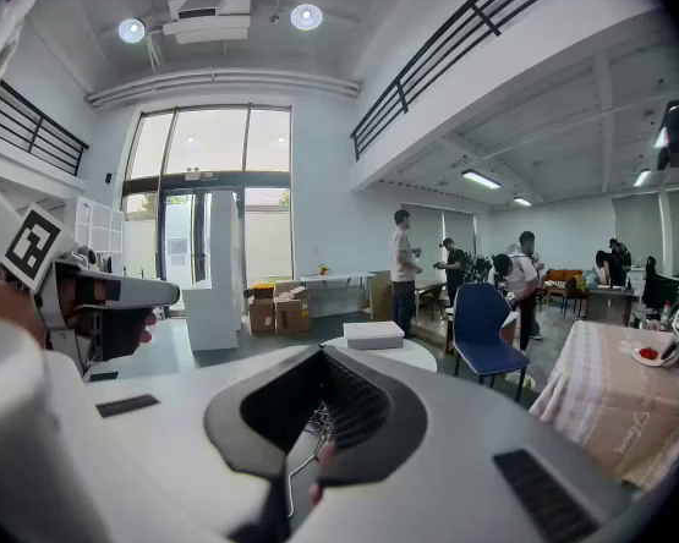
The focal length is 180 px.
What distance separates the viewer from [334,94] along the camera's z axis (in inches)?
120.04

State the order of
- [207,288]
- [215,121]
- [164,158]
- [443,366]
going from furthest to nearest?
[215,121] > [164,158] > [207,288] > [443,366]

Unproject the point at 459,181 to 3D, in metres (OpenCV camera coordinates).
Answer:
(2.627, -1.889, 3.378)

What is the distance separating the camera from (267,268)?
3.316 meters

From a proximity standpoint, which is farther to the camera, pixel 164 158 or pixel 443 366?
pixel 164 158

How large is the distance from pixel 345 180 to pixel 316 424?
366.2cm

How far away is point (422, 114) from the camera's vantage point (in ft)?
5.121

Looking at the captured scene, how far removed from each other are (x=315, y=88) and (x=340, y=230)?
124.91 inches

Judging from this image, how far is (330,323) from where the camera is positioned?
290.3 cm

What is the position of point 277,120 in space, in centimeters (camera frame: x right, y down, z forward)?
(-128.3, -319.1, 305.2)

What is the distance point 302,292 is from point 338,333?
29.79 inches

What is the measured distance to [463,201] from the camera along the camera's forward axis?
14.929ft

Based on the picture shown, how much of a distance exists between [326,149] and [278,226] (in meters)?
1.817

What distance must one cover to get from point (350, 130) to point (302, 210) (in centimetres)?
215.2

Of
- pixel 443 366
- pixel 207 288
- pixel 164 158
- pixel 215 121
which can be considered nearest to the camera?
pixel 443 366

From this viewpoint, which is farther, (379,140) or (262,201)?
(262,201)

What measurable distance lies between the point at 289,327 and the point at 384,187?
3.290 m

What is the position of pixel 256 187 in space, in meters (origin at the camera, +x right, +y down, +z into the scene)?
(-1.561, -1.575, 3.068)

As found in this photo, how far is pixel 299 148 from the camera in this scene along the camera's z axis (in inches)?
119.92

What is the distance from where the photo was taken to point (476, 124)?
157.1 centimetres

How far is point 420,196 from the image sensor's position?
4.023 metres

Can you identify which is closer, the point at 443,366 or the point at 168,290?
the point at 168,290

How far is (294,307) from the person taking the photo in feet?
8.215
